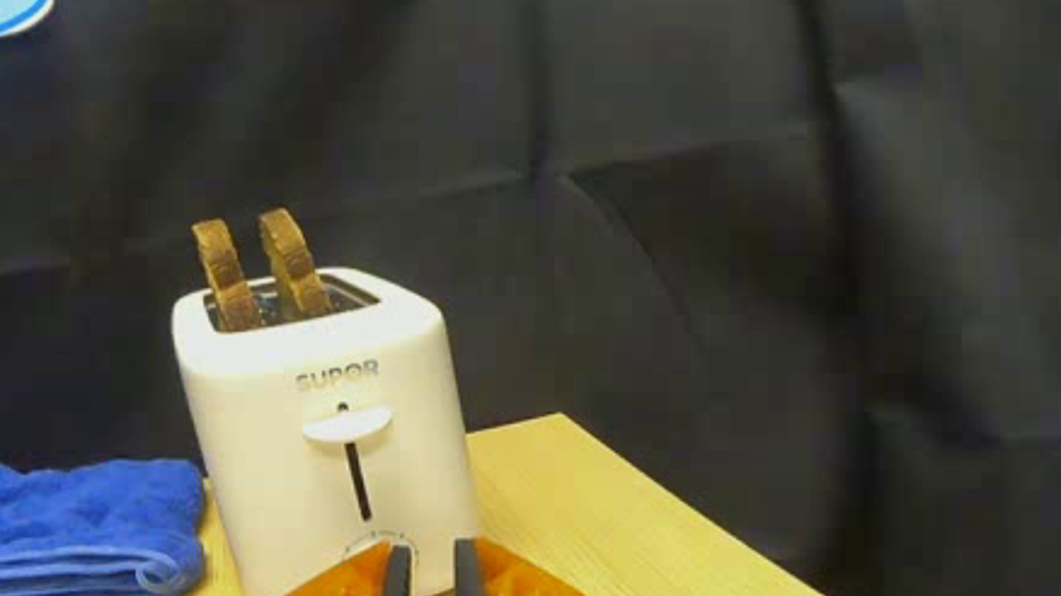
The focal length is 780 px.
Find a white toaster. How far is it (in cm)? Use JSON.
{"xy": [328, 400], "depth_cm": 31.4}
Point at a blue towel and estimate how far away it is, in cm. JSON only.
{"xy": [3, 546], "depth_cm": 35.5}
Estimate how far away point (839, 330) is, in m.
0.49
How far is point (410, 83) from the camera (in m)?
0.57
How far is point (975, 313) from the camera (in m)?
0.39
